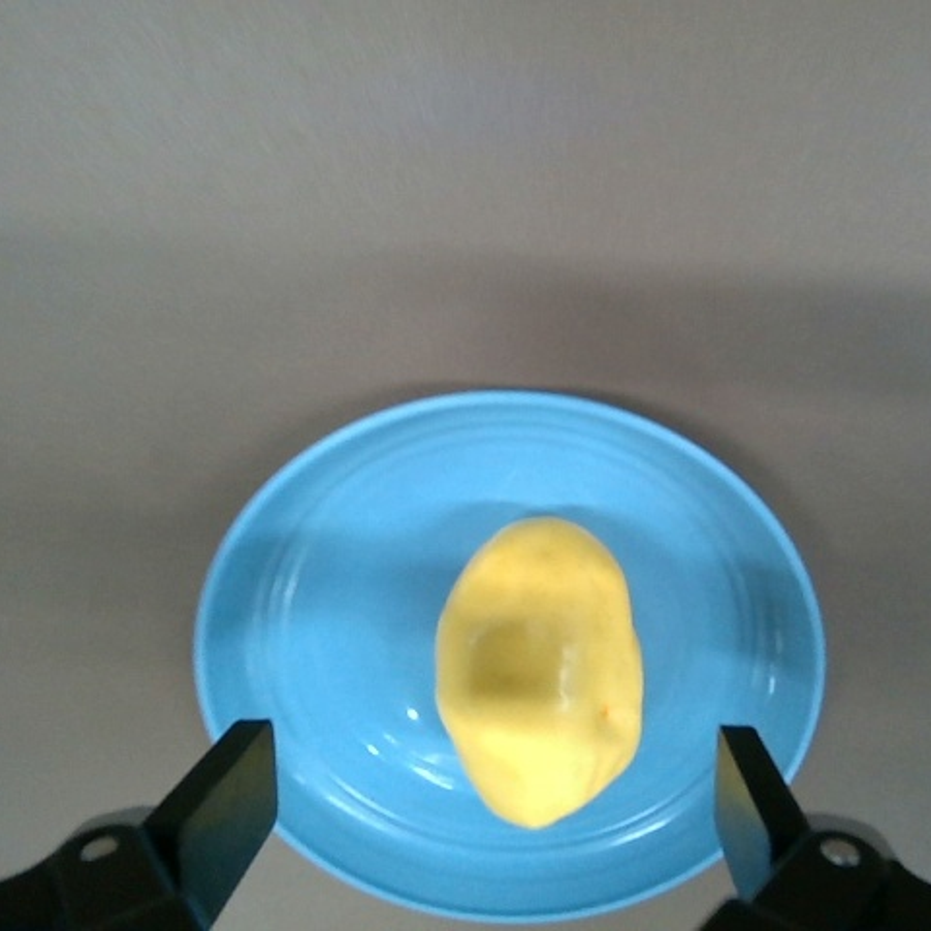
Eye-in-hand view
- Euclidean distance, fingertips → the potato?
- 1.5 in
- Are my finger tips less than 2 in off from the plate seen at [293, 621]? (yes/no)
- No
